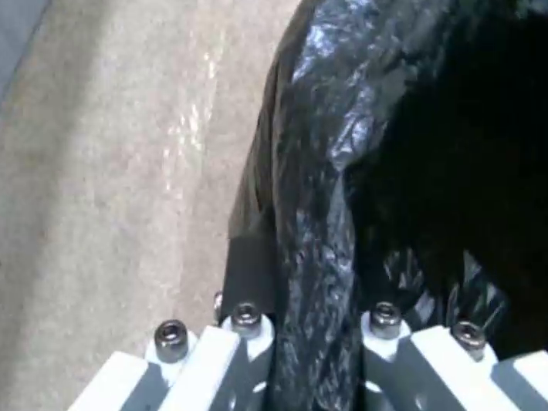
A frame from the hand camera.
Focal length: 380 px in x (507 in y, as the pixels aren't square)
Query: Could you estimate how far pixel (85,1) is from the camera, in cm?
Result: 45.0 cm.
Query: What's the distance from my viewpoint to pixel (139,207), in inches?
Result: 14.9 in.
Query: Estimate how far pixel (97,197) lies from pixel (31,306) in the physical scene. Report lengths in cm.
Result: 9.8 cm.
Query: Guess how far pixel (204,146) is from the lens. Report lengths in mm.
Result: 399 mm.
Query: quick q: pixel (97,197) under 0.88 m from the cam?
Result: Yes.
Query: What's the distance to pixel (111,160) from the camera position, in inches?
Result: 15.4 in.
